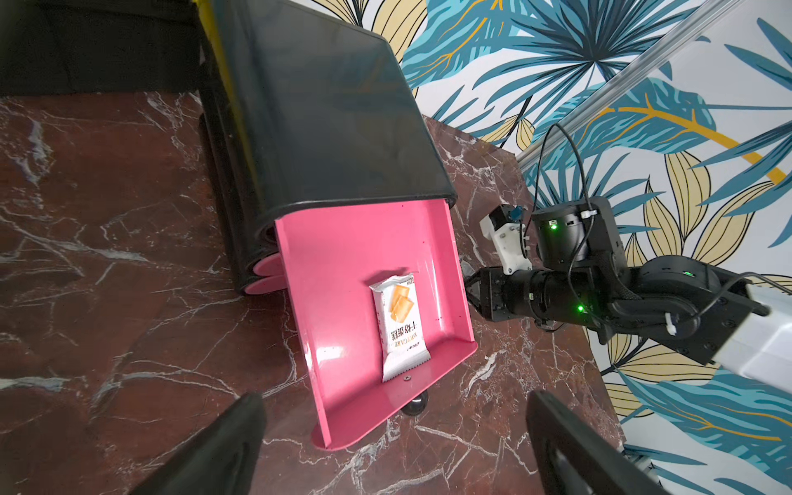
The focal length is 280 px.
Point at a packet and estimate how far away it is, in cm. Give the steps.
Pixel: (405, 353)
Edges: (388, 278), (406, 370)
Size in the image = √((406 - 388)² + (370 - 278)²) = 94 px
Real size ≈ 8.4 cm
Distance from the camera = focal length × real size / size in the image = 280 × 8.4 / 94 = 25.0 cm
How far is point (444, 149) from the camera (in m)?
0.64
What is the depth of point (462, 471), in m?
0.36
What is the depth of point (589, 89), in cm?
68.2
